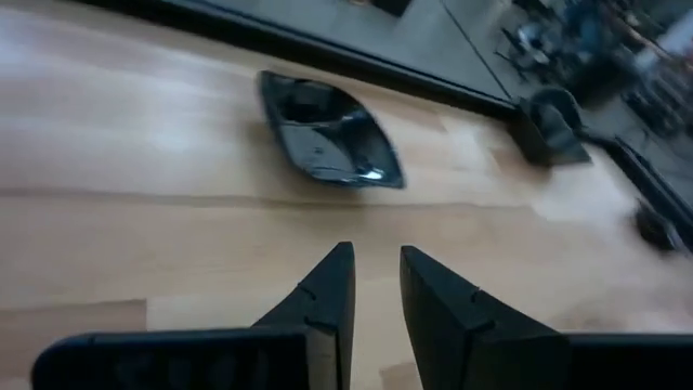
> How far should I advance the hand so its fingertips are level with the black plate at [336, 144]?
That'd be 0.126 m.
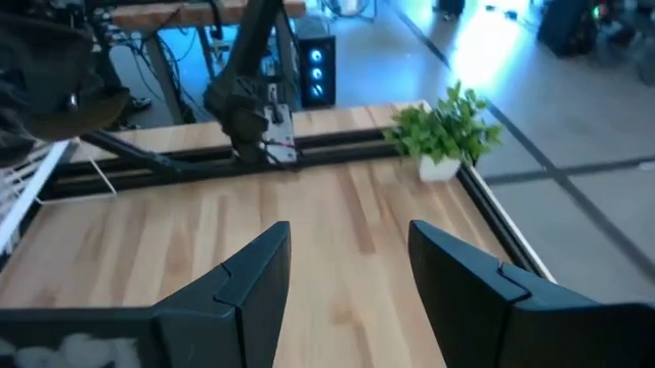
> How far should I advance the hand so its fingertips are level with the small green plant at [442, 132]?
That'd be 0.391 m.
